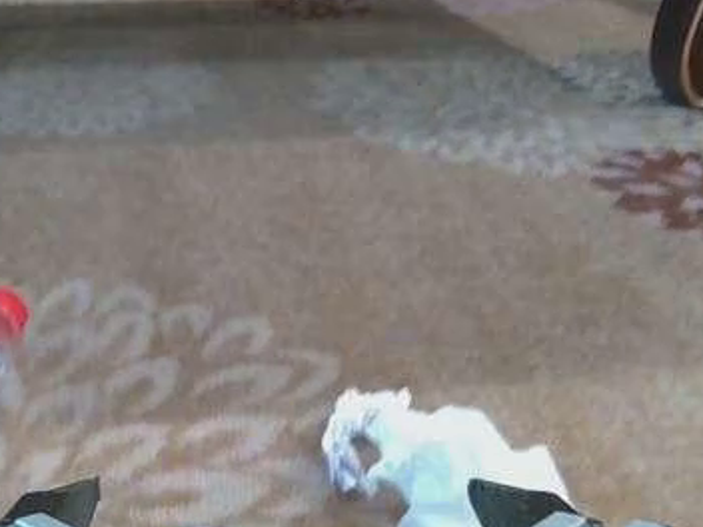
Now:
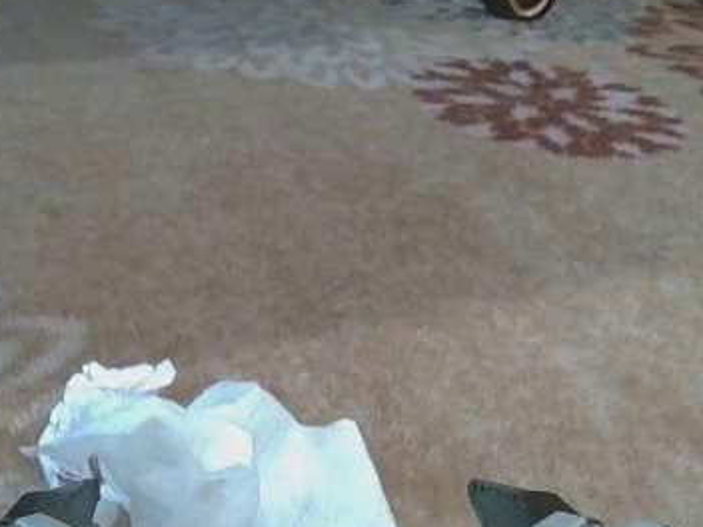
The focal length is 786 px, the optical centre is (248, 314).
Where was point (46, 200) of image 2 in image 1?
[296, 260]
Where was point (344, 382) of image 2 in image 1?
[536, 420]
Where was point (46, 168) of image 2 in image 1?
[292, 233]
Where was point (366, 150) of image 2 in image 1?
[551, 232]
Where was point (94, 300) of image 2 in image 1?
[342, 342]
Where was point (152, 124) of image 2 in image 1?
[370, 199]
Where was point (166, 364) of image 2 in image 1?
[404, 391]
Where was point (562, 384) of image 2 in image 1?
out of view
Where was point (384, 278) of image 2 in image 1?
[567, 342]
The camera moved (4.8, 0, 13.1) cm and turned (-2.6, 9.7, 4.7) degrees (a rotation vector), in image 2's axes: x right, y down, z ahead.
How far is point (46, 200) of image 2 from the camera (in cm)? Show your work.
Same point in image 1: (296, 260)
Lens distortion: small
Without the rotation = (296, 260) rotated by (2.6, -9.7, -4.7) degrees = (156, 225)
Disparity in x = 156 − 46 = 110 px
Pixels from centre = 156 − 248 = -92 px
Depth = (focal length × move right − pixels from centre × move ahead) ÷ disparity = (786 × 4.8 − (-92) × 13.1) ÷ 110 = (3772.8 − (-1205.2)) ÷ 110 = 4978 ÷ 110 = 45.3 cm
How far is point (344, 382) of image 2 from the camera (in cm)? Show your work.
Same point in image 1: (536, 420)
Lens distortion: small
Without the rotation = (536, 420) rotated by (2.6, -9.7, -4.7) degrees = (398, 362)
Disparity in x = 398 − 344 = 54 px
Pixels from centre = 398 − 248 = 150 px
Depth = (focal length × move right − pixels from centre × move ahead) ÷ disparity = (786 × 4.8 − 150 × 13.1) ÷ 54 = (3772.8 − 1965) ÷ 54 = 1807.8 ÷ 54 = 33.5 cm
